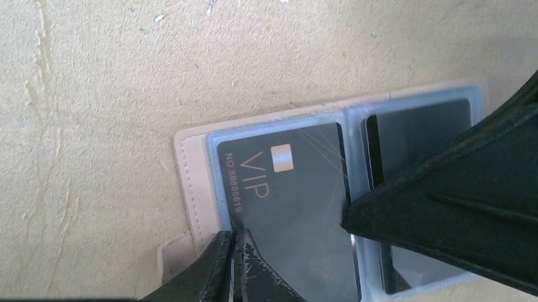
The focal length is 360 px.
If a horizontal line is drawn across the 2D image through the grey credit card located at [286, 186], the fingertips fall below it.
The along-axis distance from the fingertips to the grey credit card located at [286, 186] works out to 20 millimeters.
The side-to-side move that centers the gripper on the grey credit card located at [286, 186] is 23 millimeters right.
